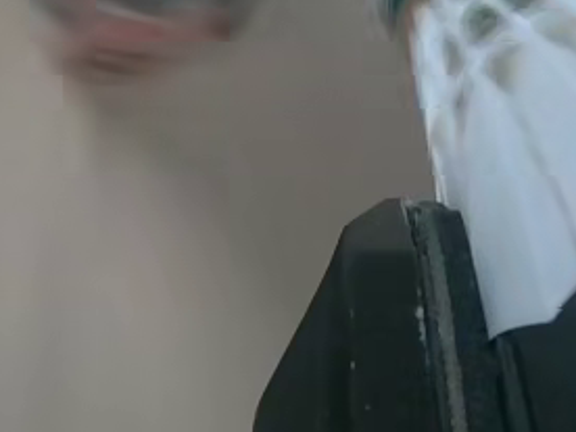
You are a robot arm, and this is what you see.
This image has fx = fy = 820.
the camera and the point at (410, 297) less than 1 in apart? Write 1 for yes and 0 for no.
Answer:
0
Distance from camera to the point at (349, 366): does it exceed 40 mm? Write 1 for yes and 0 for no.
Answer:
1
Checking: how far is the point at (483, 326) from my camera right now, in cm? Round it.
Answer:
7
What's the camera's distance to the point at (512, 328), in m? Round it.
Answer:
0.06
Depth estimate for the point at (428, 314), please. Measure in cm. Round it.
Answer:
7
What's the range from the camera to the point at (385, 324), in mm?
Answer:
66
